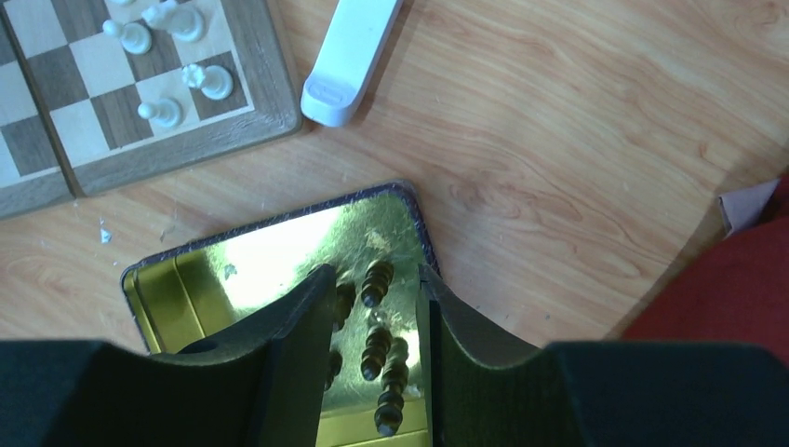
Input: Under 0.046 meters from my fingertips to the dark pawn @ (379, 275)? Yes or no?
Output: no
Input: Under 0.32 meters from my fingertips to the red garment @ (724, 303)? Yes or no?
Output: yes
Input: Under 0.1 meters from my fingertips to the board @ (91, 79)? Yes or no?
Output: no
